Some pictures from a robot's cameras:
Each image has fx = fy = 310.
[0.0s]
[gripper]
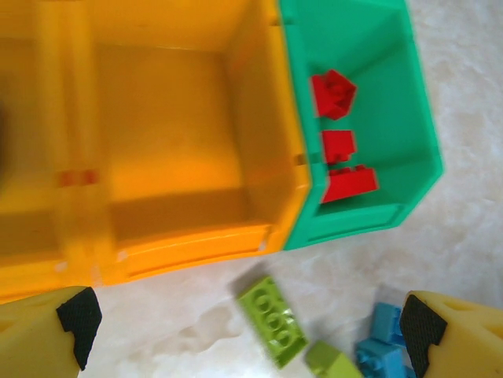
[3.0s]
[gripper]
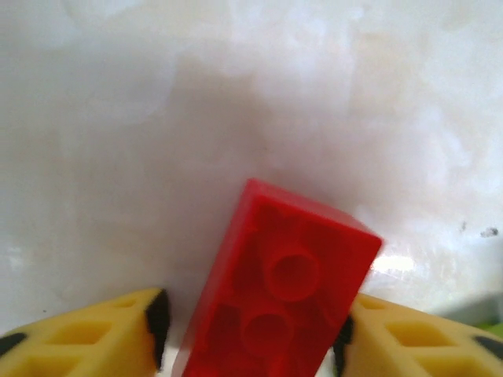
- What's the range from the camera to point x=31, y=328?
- ~0.065m
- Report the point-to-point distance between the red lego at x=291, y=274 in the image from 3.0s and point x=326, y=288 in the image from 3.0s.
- ~0.009m
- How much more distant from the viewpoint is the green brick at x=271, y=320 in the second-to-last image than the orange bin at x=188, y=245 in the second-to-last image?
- ~0.050m
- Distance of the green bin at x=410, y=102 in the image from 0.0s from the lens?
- ~0.241m
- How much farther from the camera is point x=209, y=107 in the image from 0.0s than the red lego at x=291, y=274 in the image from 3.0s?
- 0.179m
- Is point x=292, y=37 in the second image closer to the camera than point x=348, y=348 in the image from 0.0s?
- yep
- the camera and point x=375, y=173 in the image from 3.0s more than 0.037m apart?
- yep
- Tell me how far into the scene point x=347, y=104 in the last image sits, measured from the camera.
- ~0.084m
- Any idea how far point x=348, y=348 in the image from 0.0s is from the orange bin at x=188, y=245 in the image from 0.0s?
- ~0.182m
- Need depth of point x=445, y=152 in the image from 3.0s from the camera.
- ~0.090m
